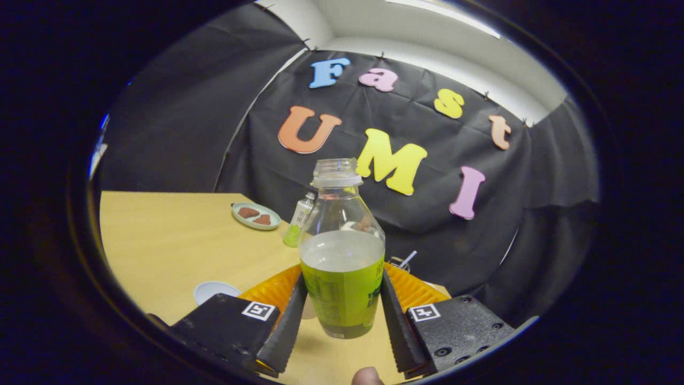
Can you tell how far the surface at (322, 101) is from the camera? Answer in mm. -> About 818 mm
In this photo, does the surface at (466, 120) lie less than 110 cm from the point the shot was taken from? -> Yes
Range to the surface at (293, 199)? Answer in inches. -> About 31.3 in
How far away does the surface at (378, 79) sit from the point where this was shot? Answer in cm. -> About 77.6 cm
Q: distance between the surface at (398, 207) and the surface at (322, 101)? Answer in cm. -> About 76.1 cm
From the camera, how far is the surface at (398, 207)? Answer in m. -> About 0.738 m
